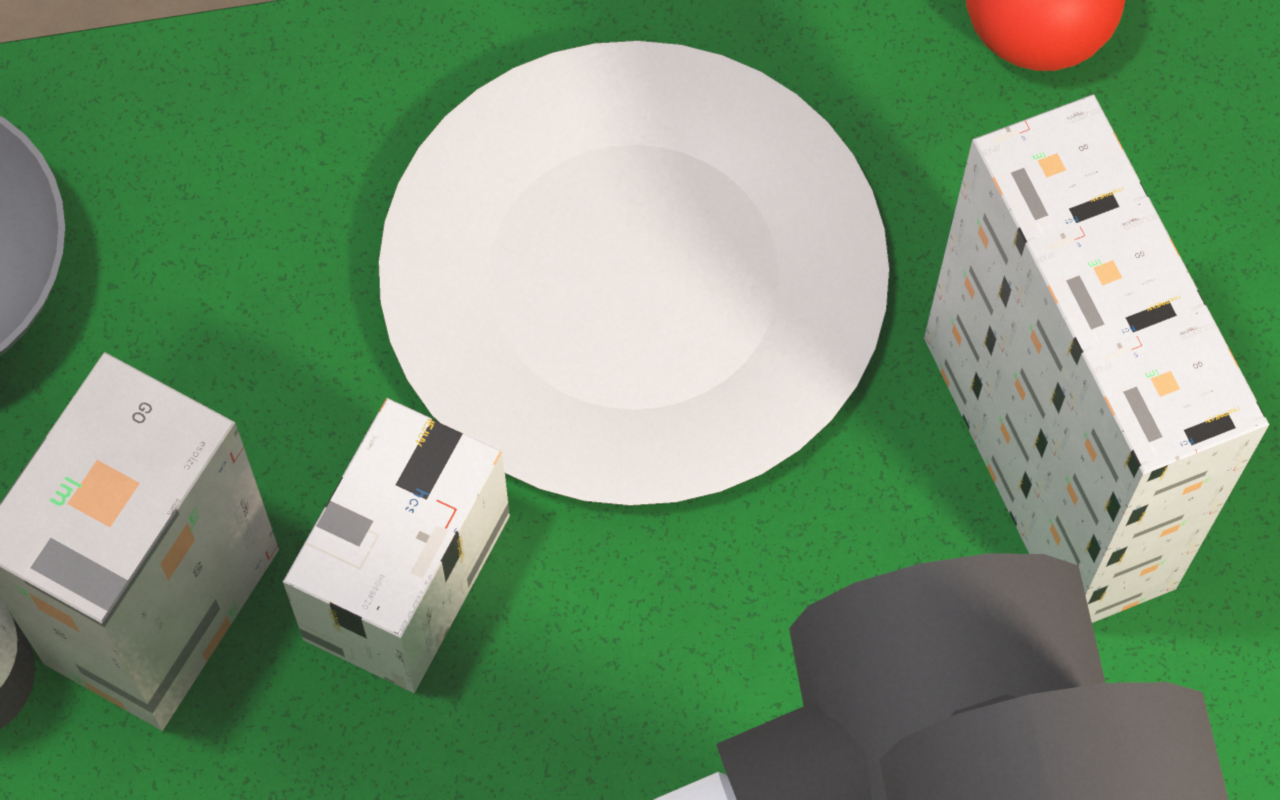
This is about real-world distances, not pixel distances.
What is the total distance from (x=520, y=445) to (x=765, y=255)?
14.9cm

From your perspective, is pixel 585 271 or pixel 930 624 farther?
pixel 585 271

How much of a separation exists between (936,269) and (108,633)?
435mm

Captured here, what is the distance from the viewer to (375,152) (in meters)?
1.353

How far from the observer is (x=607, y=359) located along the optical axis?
1.309 metres

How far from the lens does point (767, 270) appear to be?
4.351 feet

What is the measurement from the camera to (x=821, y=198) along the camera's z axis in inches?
52.44

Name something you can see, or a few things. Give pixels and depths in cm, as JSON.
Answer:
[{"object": "plate", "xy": [634, 272], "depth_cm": 132.5}]

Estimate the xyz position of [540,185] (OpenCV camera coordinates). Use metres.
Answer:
(-0.047, -0.101, 1.342)

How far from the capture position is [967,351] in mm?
1254

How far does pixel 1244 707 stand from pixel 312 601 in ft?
1.343

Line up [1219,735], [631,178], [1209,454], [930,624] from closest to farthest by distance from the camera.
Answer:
[930,624] < [1209,454] < [1219,735] < [631,178]

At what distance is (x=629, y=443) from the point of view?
50.66 inches

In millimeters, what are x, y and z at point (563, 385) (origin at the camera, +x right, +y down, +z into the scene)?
(-35, -7, 1304)

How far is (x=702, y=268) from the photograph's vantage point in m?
1.326

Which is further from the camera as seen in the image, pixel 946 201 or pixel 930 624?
pixel 946 201

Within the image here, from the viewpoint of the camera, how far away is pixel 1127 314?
3.620ft

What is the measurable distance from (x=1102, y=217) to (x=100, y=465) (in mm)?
406
